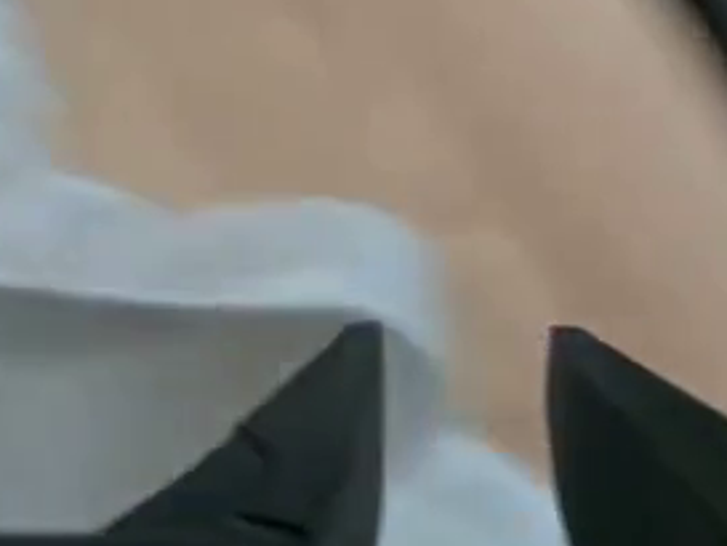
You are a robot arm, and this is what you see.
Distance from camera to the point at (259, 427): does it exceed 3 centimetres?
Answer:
Yes.
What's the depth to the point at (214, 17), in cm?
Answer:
29.6 centimetres.
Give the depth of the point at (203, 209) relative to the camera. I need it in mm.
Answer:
273 millimetres.
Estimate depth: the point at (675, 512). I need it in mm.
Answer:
69 millimetres.
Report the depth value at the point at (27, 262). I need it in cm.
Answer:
24.6 centimetres.
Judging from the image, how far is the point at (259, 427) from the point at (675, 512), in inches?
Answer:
1.4 inches.
